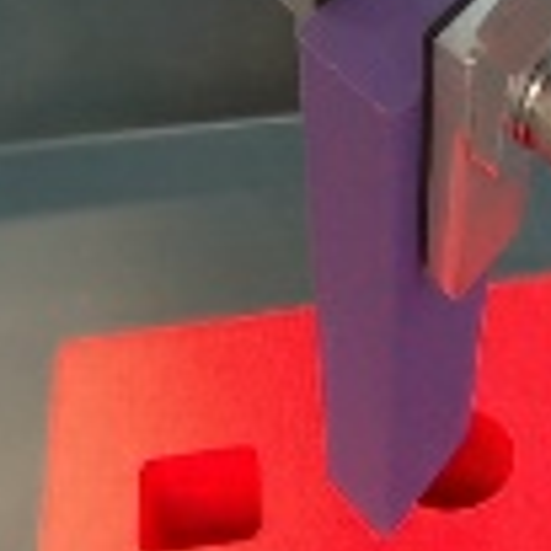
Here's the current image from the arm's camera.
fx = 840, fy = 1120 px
Depth to the point at (8, 435), please. (Unit: mm) Return JSON.

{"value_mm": 318}

i need the depth for the point at (152, 521)
(Unit: mm) Return JSON.

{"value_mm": 254}

Please tell me the depth of the point at (280, 248) as seen from the camera. (Unit: mm) Return JSON.

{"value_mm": 352}

Relative to the camera, is the point at (13, 345) farther off than the point at (414, 334)? Return JSON.

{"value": true}

